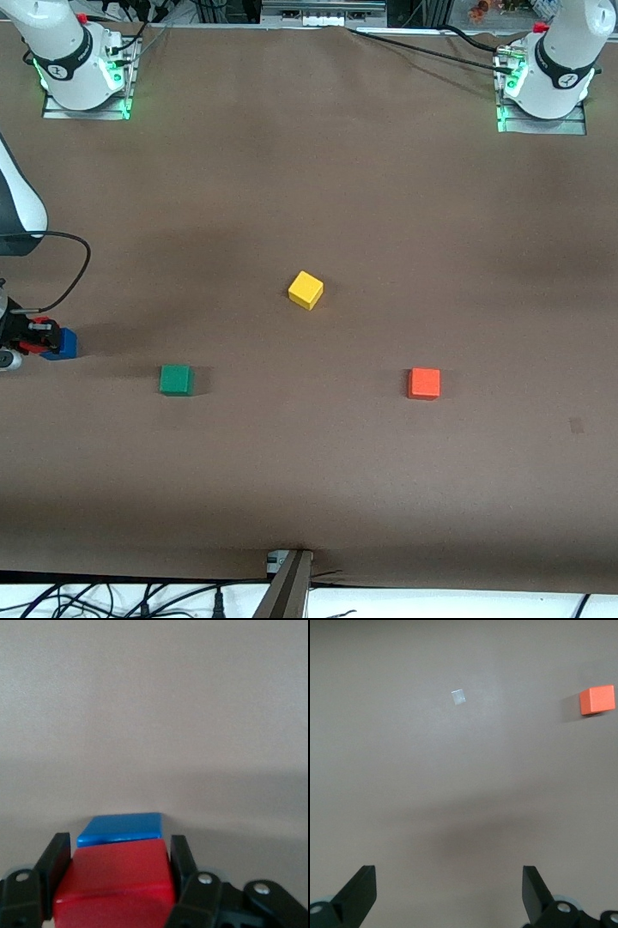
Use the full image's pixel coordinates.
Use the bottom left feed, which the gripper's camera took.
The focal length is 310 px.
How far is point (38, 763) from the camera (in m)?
0.23
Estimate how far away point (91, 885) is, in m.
0.12
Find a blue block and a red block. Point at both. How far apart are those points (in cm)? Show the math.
Blue block: pixel (122, 829), depth ≈ 19.0 cm
Red block: pixel (115, 885), depth ≈ 12.3 cm
Gap in the image plane ≈ 0.4 cm
Depth gap = 19.0 − 12.3 = 6.7 cm
Straight-line distance = √(gap in the image plane² + depth gap²) = √(0.4² + 6.7²) = 6.7 cm
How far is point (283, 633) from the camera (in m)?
0.22
